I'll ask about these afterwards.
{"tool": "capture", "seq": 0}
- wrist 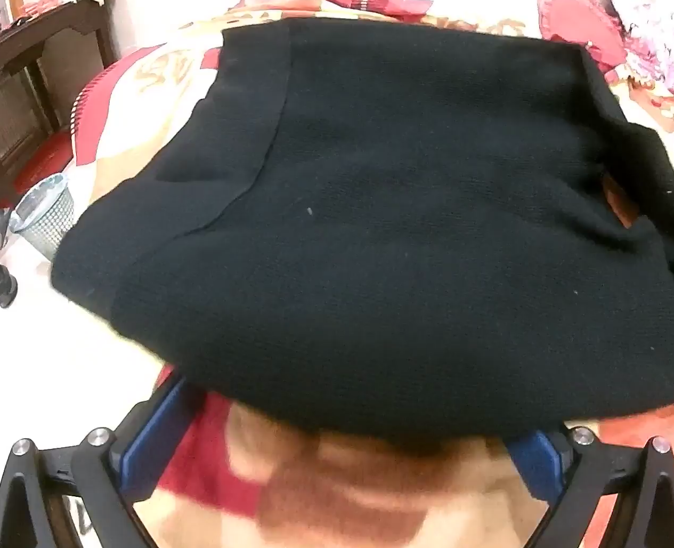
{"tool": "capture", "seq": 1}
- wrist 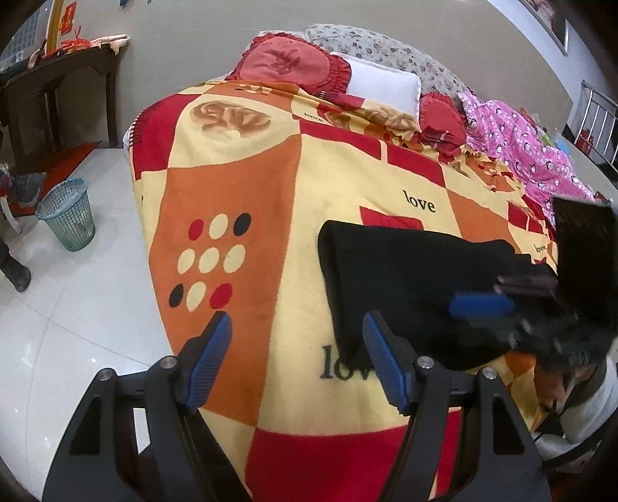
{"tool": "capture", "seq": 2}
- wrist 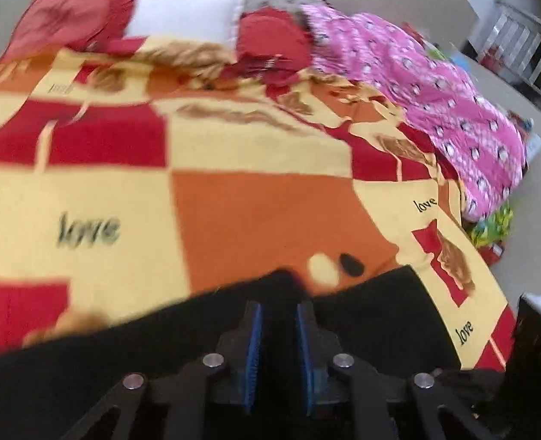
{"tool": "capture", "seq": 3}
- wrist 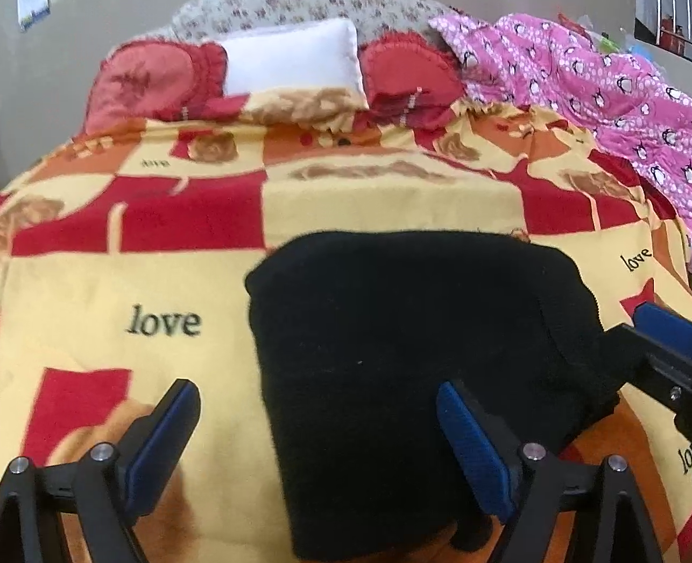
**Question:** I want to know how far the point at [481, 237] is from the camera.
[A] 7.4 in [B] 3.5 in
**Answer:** A

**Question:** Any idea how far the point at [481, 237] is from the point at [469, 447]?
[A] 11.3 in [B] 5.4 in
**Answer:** B

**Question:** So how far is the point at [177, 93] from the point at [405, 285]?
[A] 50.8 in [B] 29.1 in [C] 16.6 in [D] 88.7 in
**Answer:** B

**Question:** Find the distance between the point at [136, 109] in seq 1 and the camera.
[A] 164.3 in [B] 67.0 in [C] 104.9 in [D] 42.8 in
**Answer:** D

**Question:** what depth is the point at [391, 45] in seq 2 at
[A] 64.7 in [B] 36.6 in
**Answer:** B

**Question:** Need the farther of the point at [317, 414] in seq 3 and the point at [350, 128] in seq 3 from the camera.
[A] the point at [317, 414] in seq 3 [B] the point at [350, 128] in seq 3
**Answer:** B

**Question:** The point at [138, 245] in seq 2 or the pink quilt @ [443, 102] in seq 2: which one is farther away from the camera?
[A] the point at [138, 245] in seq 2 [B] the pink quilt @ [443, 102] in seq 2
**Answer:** B

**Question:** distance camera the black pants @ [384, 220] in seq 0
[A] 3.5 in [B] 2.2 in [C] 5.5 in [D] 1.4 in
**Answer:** C

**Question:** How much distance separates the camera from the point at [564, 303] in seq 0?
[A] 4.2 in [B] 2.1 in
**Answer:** A

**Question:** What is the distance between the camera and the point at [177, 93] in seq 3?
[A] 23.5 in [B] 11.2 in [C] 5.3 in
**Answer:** A

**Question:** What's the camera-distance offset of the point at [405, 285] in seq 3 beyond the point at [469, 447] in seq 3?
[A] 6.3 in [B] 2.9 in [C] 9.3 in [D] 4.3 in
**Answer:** B

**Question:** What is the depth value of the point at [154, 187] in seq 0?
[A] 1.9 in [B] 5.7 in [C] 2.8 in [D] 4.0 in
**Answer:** B

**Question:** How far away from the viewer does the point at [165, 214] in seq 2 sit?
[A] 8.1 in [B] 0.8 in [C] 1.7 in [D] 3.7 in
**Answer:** A

